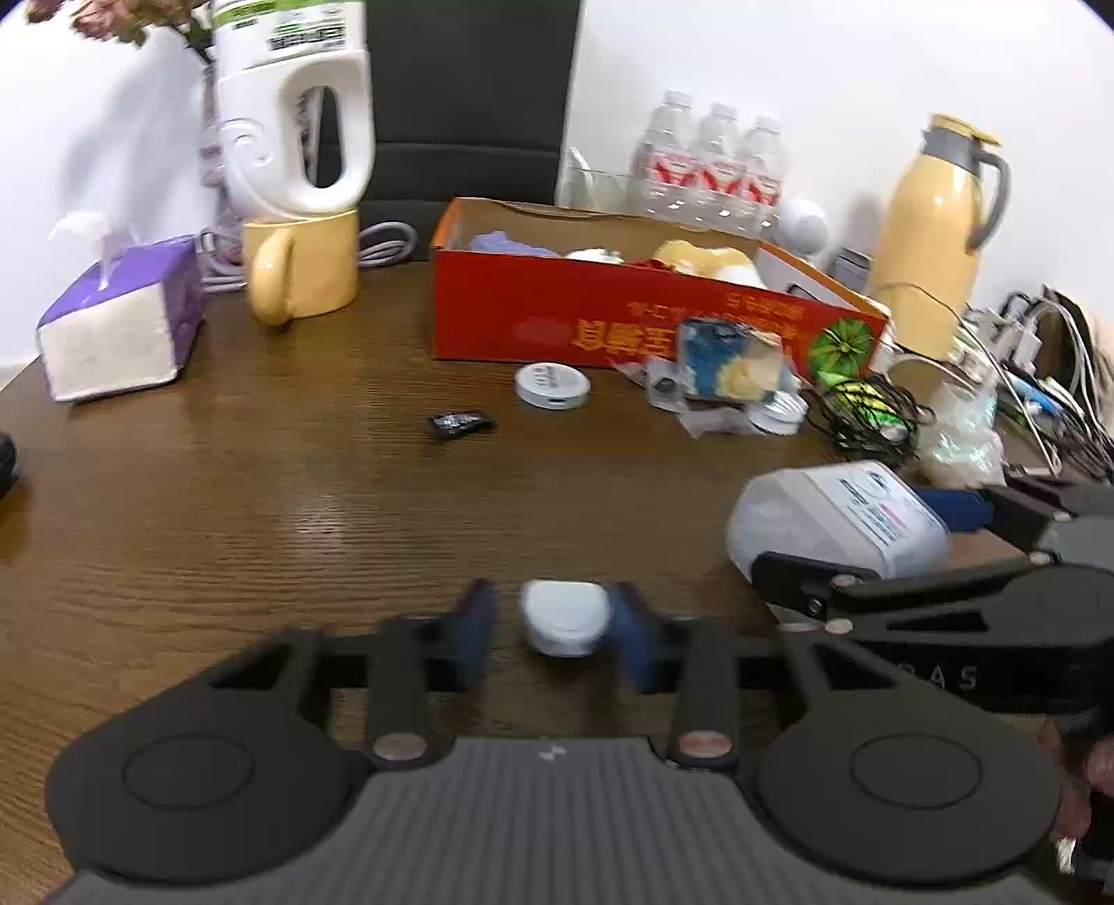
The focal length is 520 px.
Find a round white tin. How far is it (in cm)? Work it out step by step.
Pixel: (553, 383)
Endpoints: (514, 386), (590, 386)
Size in pixels = 590 − 514 = 76 px
Actual size ≈ 4.2 cm
Distance from the camera = focal length × actual size ÷ size in pixels = 520 × 4.2 ÷ 76 = 28.7 cm
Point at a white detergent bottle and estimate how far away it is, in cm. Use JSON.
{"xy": [292, 117], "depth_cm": 26.8}
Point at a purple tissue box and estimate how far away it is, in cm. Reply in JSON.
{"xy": [118, 326], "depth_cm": 21.4}
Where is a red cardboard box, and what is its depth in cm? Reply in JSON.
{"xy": [557, 313], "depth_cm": 29.0}
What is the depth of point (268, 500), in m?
0.194
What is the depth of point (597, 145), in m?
0.540
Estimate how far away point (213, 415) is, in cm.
23.6
